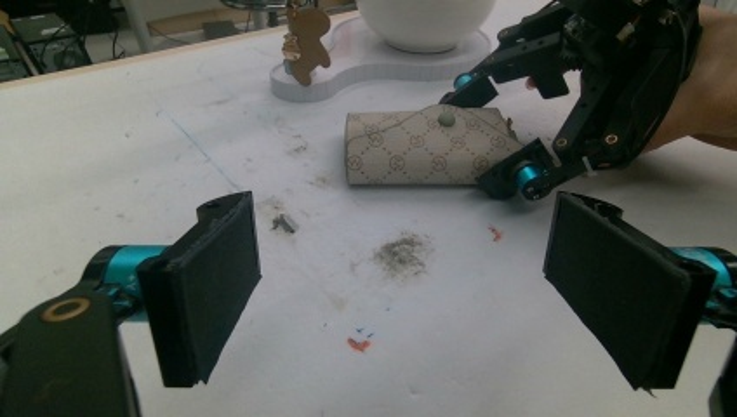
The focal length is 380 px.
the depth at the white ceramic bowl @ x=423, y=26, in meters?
0.330 m

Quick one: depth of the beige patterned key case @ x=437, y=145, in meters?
0.218 m

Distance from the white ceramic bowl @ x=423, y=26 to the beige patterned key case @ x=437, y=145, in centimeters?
16.7 cm

